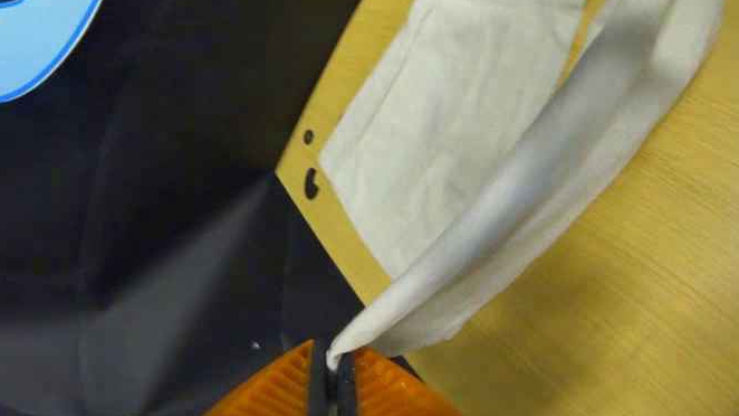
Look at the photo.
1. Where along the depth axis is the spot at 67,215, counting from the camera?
Approximately 0.322 meters
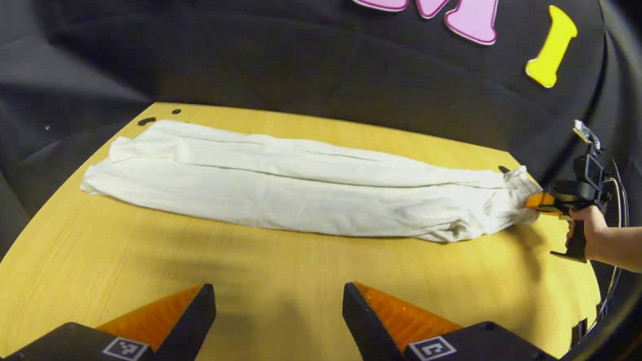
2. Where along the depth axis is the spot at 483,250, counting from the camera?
Approximately 0.357 meters
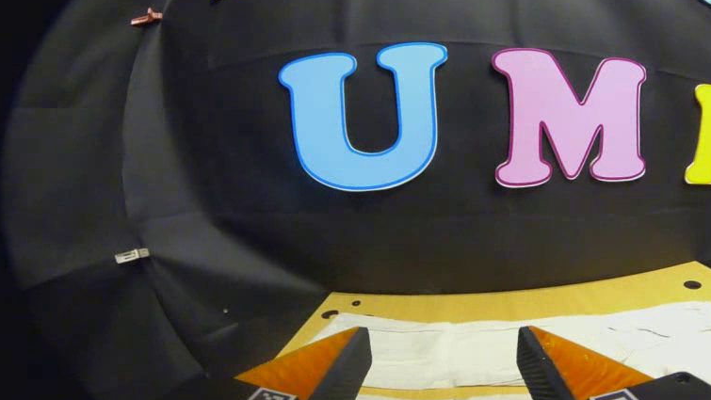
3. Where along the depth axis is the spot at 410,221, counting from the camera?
Approximately 0.615 meters
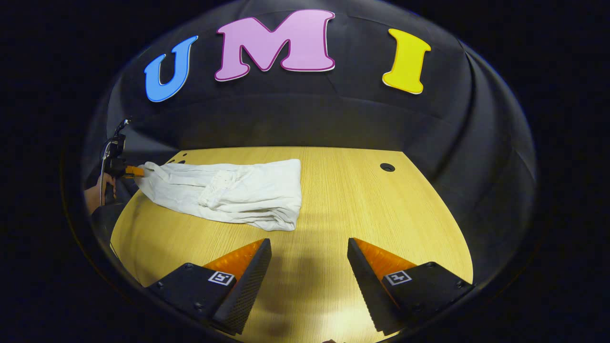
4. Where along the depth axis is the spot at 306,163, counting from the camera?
Approximately 0.501 meters
